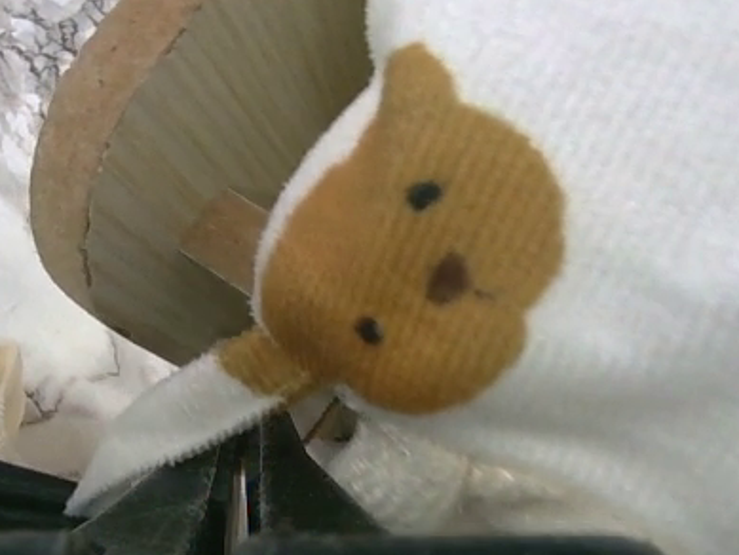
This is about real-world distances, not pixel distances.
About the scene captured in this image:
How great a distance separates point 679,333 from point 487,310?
0.054 ft

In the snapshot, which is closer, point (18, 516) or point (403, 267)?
point (403, 267)

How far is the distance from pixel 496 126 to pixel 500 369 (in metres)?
0.022

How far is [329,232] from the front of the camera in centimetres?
8.1

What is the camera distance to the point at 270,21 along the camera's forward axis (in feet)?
0.346

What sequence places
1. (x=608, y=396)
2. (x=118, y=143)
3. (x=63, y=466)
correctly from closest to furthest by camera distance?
(x=608, y=396) → (x=118, y=143) → (x=63, y=466)

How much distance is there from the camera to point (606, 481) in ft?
0.240

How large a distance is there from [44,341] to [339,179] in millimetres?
209

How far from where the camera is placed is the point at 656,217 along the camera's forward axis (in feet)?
0.209

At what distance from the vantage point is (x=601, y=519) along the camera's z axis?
0.247 feet

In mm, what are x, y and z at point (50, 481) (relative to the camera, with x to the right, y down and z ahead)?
(-51, 32, 112)

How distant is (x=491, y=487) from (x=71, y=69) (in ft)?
0.240

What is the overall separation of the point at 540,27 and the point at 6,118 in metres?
0.283

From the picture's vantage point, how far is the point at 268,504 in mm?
85

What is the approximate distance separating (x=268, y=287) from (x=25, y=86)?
26.4 cm

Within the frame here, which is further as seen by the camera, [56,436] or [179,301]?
[56,436]

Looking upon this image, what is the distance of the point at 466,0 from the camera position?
2.86 inches

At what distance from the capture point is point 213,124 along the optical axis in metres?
0.105

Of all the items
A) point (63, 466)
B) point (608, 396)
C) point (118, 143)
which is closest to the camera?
point (608, 396)

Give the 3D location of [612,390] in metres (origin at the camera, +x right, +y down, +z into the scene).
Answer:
(0.021, 0.010, 0.067)

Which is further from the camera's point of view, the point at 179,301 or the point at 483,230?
the point at 179,301

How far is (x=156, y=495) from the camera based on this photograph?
0.293ft

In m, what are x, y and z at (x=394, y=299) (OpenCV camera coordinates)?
(0.002, 0.002, 0.076)
